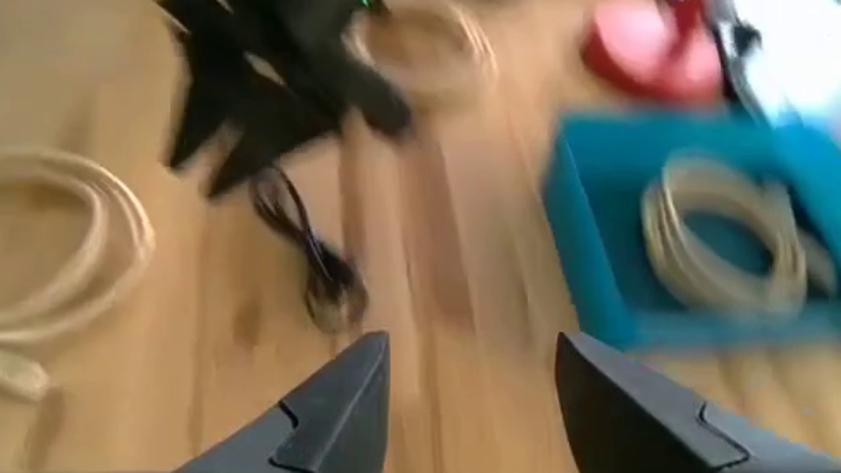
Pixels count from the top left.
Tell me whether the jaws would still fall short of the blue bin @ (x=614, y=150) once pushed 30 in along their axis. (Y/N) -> N
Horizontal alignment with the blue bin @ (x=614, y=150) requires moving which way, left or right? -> From the hand's current position, the blue bin @ (x=614, y=150) is to the right.
